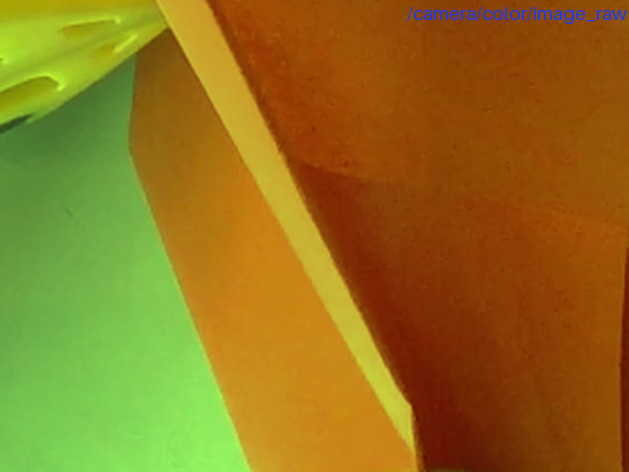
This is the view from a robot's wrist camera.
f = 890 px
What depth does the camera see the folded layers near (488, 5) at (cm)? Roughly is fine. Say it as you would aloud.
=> Nine centimetres.
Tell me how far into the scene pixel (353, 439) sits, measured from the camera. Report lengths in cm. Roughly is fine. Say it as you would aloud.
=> Eleven centimetres.
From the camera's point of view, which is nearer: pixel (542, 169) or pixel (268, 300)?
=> Pixel (542, 169).
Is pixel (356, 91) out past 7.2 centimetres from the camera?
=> Yes.
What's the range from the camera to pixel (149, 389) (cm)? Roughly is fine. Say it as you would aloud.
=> Fourteen centimetres.
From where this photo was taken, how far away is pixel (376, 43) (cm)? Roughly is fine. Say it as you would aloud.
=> Nine centimetres.
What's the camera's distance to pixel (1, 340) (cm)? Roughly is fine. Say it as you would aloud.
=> Eighteen centimetres.
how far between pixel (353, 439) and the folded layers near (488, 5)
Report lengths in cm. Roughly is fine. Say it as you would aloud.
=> Six centimetres.
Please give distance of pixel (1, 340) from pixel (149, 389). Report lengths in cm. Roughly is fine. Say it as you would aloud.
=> Five centimetres.
